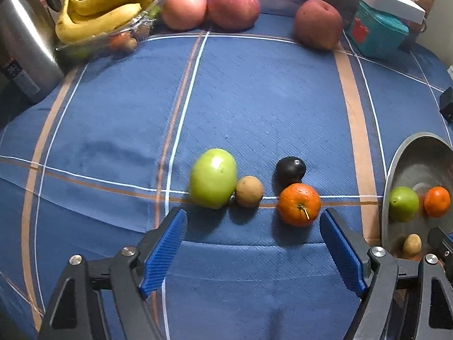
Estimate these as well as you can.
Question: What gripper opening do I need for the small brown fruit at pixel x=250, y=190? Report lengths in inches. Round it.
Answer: About 1 in.

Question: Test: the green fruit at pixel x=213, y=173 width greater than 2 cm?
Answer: Yes.

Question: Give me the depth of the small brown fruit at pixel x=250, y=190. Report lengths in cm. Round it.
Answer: About 17 cm.

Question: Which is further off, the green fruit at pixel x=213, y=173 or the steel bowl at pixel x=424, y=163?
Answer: The steel bowl.

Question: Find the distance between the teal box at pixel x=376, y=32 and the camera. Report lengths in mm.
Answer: About 233 mm.

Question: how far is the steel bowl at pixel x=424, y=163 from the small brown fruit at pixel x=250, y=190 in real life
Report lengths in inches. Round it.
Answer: About 10 in.

